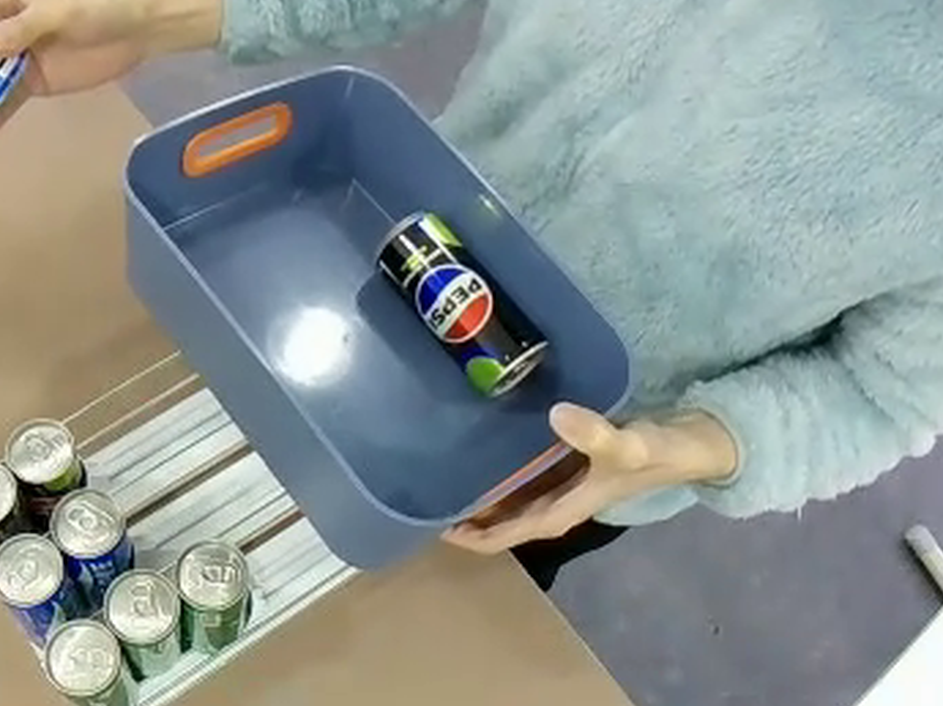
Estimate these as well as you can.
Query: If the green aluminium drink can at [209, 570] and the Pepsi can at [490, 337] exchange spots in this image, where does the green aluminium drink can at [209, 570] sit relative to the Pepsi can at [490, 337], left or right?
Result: right
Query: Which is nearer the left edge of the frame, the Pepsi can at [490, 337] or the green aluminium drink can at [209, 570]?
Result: the green aluminium drink can
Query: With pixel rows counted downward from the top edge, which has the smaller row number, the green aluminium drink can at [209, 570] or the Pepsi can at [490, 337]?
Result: the Pepsi can
